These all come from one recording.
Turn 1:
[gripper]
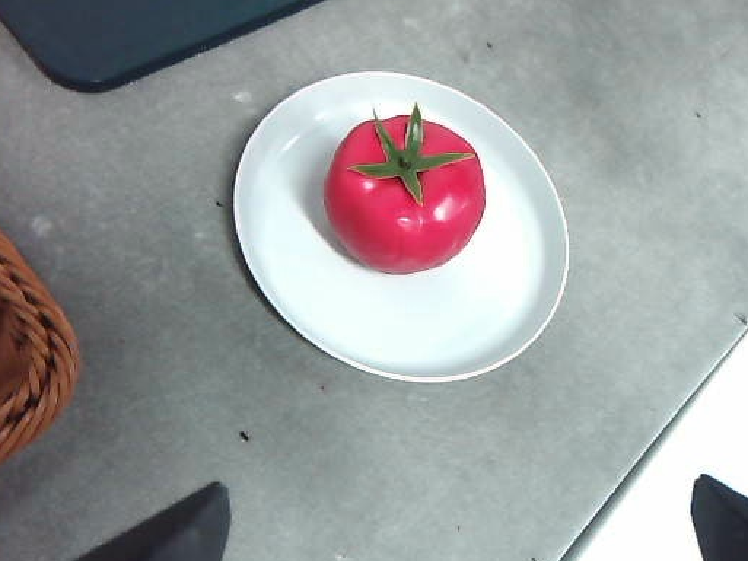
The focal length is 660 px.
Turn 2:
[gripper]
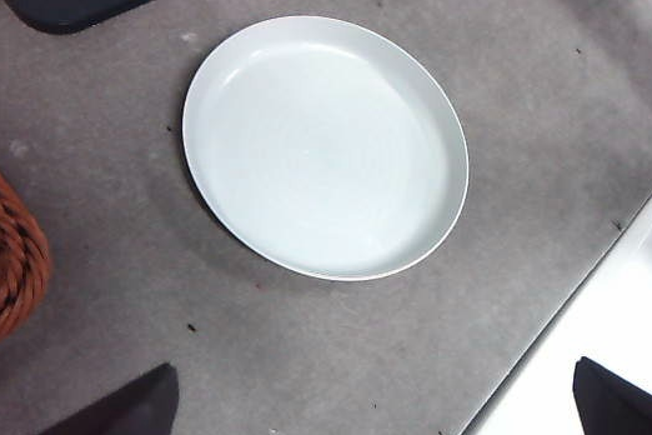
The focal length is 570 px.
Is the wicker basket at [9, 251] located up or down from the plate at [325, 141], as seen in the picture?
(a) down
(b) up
(a) down
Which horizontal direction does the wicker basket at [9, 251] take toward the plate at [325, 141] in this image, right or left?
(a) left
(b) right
(b) right
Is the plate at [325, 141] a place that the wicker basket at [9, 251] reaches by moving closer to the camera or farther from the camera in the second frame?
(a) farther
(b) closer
(a) farther
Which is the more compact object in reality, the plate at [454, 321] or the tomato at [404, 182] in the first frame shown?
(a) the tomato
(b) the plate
(a) the tomato
